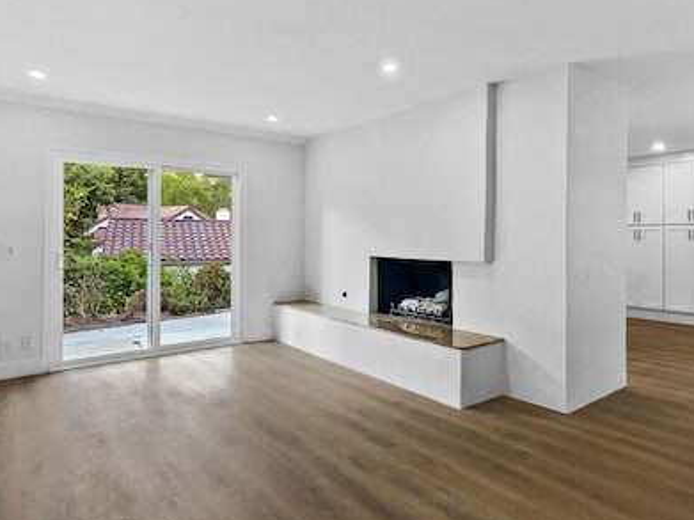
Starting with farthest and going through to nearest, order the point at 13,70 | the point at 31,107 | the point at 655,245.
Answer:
the point at 655,245 → the point at 31,107 → the point at 13,70

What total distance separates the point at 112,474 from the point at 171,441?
441mm

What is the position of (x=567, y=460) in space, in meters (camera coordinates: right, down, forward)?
(1.29, 1.16, 2.71)

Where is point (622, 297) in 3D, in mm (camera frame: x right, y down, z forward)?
(2339, 316, 3798)

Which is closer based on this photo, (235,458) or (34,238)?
(235,458)

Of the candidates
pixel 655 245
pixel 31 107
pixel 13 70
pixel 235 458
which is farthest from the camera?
pixel 655 245

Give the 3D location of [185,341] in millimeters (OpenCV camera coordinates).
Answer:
(-1757, 901, 5867)

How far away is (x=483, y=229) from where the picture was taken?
12.6 ft

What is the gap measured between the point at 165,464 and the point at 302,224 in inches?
153

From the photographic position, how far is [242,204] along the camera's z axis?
19.8ft

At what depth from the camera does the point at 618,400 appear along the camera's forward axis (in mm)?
3604

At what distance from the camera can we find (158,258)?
5566 mm

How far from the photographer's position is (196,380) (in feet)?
15.3

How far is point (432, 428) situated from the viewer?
10.8 feet

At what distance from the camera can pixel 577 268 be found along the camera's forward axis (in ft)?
11.2

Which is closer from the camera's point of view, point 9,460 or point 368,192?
point 9,460

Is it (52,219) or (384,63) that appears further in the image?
(52,219)

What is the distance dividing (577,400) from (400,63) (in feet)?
9.31

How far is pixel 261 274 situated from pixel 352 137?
6.66ft

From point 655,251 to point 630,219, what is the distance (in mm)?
612

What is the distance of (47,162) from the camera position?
16.4 ft

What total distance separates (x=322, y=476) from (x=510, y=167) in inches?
102

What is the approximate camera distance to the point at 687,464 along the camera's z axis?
2.56 meters
